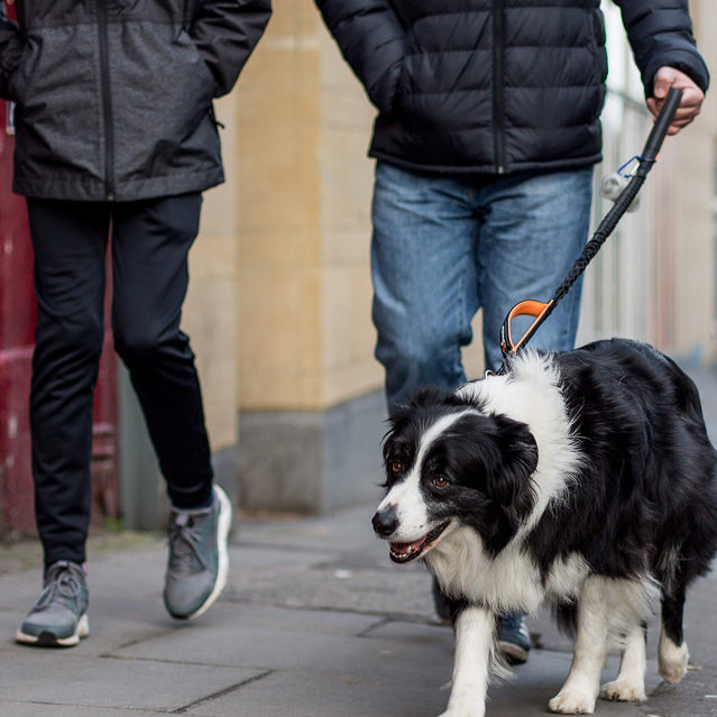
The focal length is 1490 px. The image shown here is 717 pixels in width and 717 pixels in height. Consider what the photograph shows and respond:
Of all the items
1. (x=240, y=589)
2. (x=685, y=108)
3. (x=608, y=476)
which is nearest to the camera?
(x=608, y=476)

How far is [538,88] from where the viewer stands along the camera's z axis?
3.79 m

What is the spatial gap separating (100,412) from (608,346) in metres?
2.95

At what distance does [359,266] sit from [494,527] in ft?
16.2

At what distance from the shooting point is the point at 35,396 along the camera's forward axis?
149 inches

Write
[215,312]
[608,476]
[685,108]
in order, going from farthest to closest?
[215,312] → [685,108] → [608,476]

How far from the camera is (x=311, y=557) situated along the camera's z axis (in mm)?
5722

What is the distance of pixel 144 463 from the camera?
19.4ft

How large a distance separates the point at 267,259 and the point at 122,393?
5.49 ft

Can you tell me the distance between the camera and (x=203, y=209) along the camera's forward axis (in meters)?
6.26

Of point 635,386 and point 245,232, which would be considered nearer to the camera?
point 635,386

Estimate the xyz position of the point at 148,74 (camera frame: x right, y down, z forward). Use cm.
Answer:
(-53, -71, 374)

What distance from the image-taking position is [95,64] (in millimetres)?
3716

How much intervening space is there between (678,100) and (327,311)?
13.0 feet

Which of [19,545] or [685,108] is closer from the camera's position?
[685,108]

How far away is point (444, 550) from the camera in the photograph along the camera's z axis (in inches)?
118

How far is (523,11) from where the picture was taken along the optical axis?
149 inches

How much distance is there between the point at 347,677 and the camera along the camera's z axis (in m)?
3.52

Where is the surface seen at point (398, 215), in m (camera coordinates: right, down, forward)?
(0.11, -0.37, 3.91)

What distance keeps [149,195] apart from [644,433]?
139cm

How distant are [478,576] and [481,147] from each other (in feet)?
4.10

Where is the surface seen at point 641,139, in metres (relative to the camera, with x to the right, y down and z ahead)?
(3.23, -2.50, 17.03)

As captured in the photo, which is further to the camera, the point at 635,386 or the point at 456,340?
the point at 456,340
